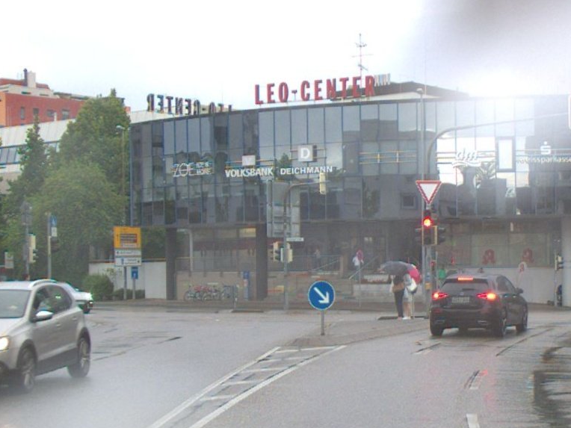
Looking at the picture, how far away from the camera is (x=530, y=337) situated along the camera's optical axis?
27067mm

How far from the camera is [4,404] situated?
49.6 feet

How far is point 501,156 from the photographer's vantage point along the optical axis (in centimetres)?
7309

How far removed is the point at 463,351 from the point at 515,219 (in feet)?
183

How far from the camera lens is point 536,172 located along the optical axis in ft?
239

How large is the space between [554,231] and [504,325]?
50940mm

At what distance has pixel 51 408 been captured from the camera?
47.5ft

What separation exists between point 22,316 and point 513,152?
58569 millimetres

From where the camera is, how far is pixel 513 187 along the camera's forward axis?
72955 millimetres

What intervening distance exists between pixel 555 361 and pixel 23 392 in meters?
9.29

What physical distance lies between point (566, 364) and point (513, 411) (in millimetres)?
6831

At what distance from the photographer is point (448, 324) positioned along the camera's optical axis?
2828 cm

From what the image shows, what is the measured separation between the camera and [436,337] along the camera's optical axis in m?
26.7

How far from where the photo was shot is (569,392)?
622 inches

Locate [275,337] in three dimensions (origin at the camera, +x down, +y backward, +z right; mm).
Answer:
(2547, -26048, -207)

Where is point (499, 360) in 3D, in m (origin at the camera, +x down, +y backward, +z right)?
(2.49, -21.21, 3.81)

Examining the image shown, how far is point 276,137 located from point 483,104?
49283mm

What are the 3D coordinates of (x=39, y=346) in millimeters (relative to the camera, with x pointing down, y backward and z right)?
(1762, -17005, -3403)
